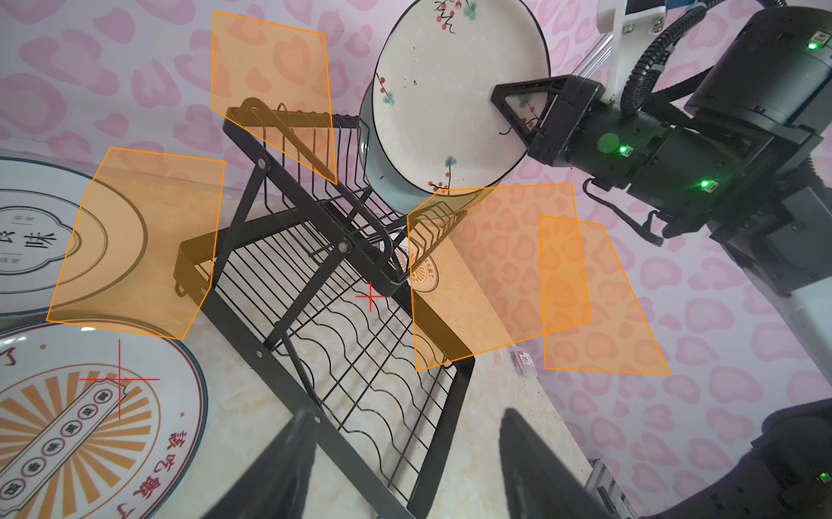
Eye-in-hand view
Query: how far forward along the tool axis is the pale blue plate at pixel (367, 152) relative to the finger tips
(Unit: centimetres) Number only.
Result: 37.8
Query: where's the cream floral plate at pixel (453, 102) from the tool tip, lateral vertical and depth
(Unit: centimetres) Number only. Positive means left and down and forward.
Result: (-6.0, -8.9, 30.9)
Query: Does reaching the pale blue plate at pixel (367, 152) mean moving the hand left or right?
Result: left
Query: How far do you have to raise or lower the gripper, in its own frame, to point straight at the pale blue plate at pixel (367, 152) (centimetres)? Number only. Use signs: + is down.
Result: -3.0
